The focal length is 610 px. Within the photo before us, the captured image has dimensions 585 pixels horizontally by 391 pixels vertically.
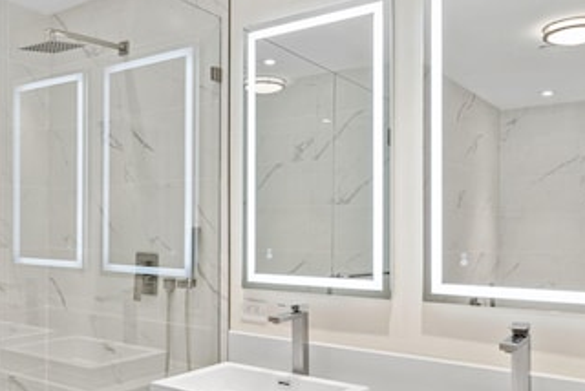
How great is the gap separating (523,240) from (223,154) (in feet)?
3.97

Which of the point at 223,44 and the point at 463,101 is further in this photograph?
the point at 223,44

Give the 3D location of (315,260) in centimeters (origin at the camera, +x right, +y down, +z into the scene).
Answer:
(8, 25, 230)

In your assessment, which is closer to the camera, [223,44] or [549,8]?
[549,8]

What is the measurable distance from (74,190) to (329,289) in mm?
974

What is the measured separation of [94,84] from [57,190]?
15.8 inches

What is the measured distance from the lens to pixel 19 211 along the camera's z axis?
1.80 m

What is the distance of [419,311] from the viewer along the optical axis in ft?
6.79

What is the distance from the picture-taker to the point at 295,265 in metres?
2.34

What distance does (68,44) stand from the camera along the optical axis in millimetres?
1962

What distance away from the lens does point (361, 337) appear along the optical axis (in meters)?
2.17

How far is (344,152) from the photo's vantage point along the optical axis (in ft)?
7.41

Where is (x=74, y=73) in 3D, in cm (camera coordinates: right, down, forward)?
(-72, -40, 199)

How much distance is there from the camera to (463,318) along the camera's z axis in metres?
1.99

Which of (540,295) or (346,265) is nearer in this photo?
(540,295)

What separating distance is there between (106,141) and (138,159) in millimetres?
158

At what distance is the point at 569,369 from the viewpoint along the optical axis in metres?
1.83

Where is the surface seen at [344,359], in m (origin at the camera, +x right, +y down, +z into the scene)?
(0.18, 0.58, 2.13)

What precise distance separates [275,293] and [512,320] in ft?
2.86

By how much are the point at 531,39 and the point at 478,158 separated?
37 centimetres

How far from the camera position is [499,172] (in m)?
1.97
